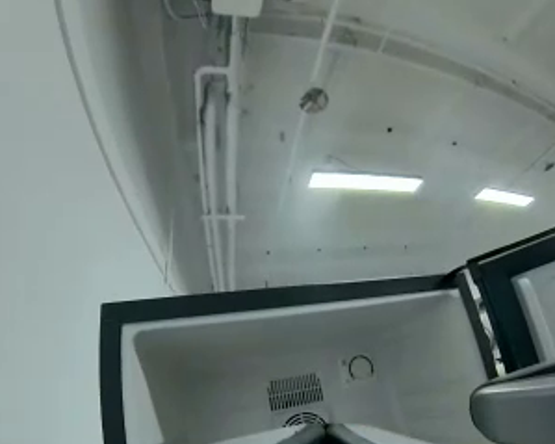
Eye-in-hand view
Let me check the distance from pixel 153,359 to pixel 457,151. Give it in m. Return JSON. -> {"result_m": 3.77}
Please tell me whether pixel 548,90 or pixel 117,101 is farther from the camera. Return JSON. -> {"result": "pixel 548,90"}
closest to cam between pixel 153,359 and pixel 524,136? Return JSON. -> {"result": "pixel 153,359"}
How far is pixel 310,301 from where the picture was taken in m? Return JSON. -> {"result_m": 0.27}
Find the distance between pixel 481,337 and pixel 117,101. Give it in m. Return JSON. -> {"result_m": 1.62}
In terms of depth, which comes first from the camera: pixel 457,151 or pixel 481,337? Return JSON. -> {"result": "pixel 481,337"}
